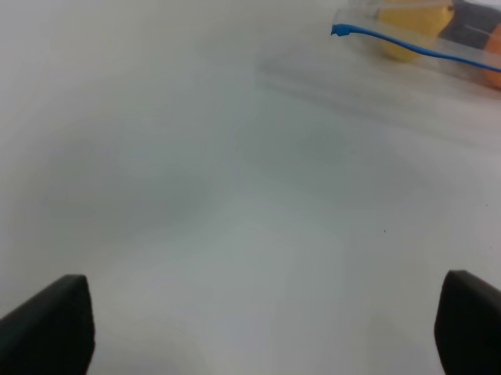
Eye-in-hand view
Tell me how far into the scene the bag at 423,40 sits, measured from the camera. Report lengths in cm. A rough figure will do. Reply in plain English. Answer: 47 cm, roughly.
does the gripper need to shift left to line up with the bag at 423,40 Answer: no
